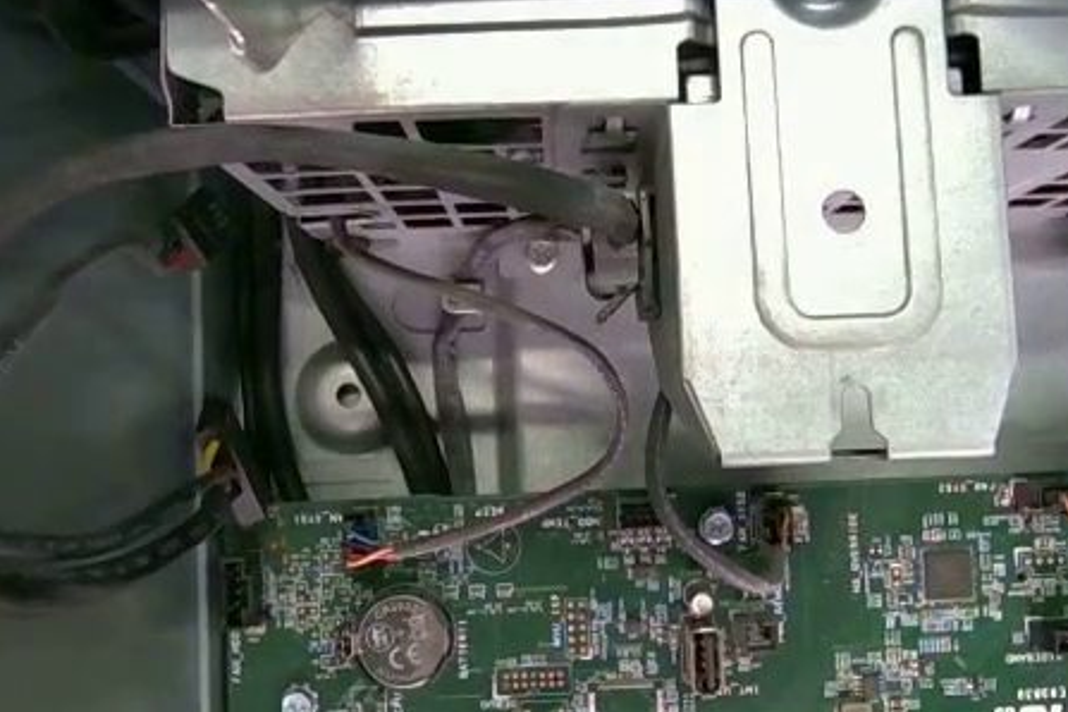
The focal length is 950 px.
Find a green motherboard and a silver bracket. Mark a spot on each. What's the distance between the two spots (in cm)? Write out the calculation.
Green motherboard: at (976, 670), depth ≈ 21.2 cm
Silver bracket: at (837, 235), depth ≈ 13.4 cm
Gap in the image plane ≈ 10.3 cm
Depth gap = 21.2 − 13.4 = 7.8 cm
Straight-line distance = √(gap in the image plane² + depth gap²) = √(10.3² + 7.8²) = 12.9 cm
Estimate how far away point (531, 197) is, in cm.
13.0
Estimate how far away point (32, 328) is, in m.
0.12
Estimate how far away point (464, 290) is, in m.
0.22
